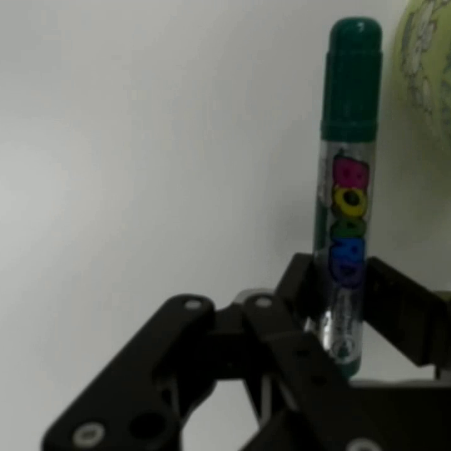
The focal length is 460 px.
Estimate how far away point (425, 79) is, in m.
0.145
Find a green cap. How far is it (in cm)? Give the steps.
Pixel: (353, 69)
Edge pixels: (325, 77), (380, 81)
Size in the image = √((380 − 325)² + (81 − 77)²) = 55 px
Real size ≈ 1.6 cm
Distance from the camera = focal length × real size ÷ size in the image = 460 × 1.6 ÷ 55 = 13.4 cm
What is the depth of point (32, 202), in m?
0.228
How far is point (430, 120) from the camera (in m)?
0.155
